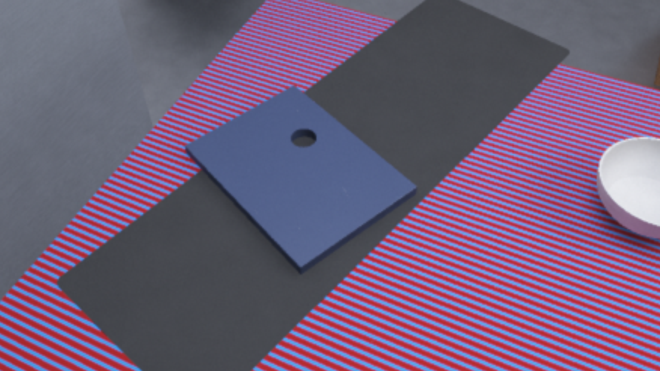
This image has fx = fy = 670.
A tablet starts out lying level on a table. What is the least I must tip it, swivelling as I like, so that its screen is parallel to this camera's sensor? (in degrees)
40
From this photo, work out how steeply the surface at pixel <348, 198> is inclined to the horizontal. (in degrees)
0
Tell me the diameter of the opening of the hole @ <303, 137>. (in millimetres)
29
